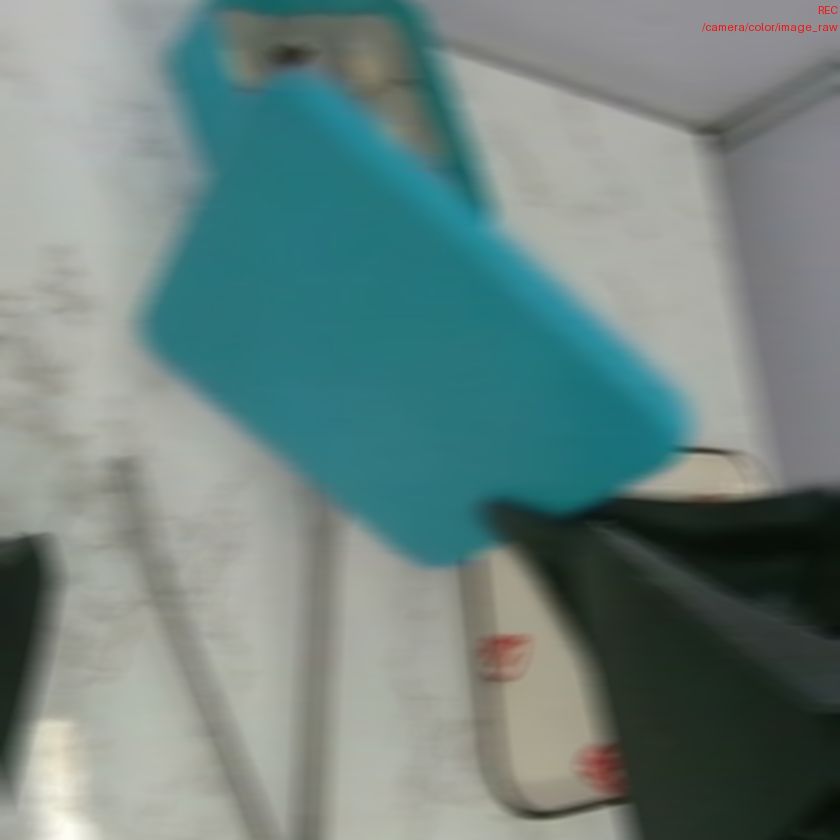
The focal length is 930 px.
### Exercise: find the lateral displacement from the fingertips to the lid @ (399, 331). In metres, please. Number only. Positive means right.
0.031

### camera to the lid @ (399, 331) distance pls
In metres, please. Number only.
0.333

